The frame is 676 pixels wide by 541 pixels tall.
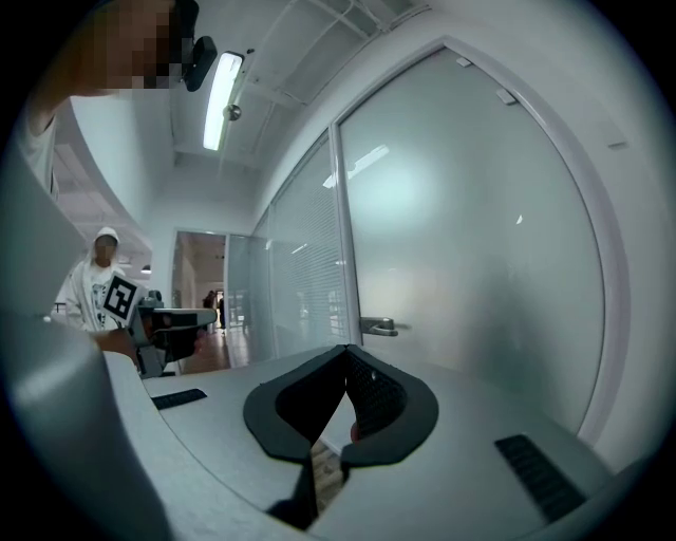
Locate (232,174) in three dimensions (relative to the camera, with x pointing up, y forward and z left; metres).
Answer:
(1.708, 2.349, 2.001)

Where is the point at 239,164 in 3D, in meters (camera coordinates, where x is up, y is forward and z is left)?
(1.863, 2.279, 1.846)

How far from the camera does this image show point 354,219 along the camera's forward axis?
2.448 ft

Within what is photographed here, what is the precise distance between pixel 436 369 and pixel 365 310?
35.8 centimetres

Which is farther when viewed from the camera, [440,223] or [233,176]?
[233,176]

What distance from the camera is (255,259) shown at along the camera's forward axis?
7.167ft

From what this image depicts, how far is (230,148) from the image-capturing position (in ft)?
6.27

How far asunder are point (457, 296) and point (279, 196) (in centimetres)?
169.9

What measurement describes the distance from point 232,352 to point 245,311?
2.348 ft

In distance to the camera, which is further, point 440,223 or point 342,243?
point 342,243

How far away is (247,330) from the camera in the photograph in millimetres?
2324

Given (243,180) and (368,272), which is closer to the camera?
(368,272)

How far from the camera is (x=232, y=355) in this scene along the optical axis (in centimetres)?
209.0

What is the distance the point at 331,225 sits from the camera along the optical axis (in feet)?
2.79

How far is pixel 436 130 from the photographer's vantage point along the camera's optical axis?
42.7 cm

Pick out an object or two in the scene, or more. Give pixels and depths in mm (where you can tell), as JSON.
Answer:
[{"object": "white hoodie", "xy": [100, 278]}, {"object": "handle", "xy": [379, 329], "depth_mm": 610}]

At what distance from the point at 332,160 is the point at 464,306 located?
0.99 meters

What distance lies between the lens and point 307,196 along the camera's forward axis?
106.2 cm
